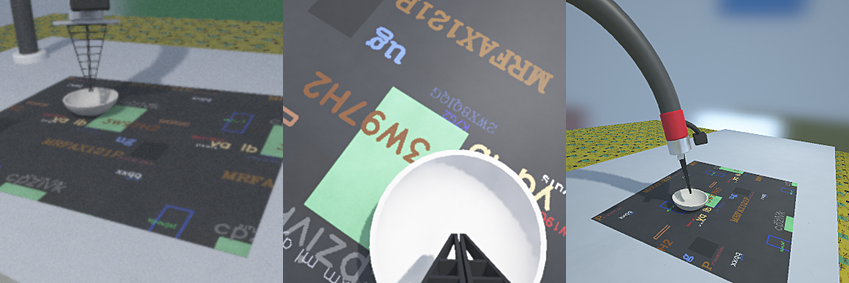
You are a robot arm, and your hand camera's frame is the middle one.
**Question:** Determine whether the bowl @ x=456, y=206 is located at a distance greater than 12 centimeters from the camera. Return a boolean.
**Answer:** true

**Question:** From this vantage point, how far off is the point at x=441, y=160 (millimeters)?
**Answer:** 155 millimeters

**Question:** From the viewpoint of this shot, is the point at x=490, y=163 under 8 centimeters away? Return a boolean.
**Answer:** false

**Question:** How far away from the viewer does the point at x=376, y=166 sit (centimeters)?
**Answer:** 17.7 centimeters

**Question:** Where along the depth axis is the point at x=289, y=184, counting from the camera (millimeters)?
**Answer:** 175 millimeters

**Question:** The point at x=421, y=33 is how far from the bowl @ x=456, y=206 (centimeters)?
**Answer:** 13.6 centimeters

